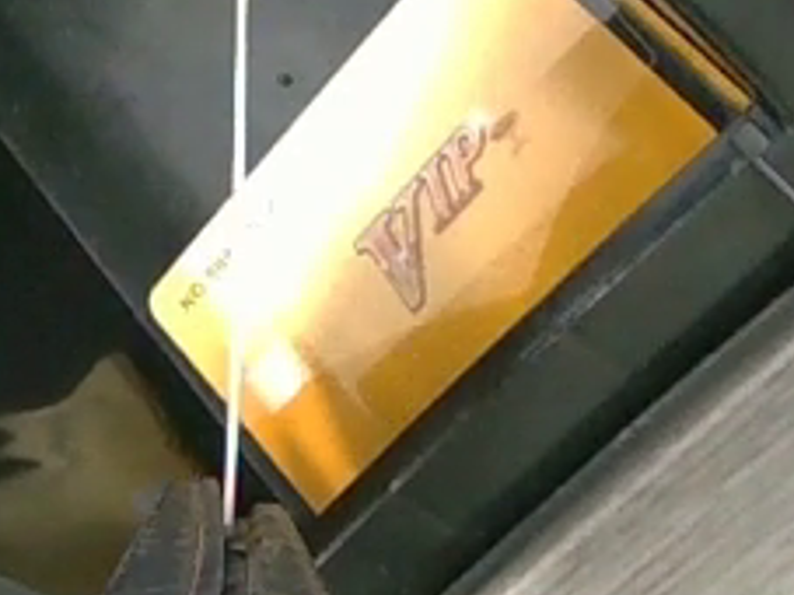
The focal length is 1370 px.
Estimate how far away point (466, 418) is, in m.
0.17
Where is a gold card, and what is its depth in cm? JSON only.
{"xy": [491, 134], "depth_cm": 20.2}
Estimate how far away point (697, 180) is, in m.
0.16
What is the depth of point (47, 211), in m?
0.25
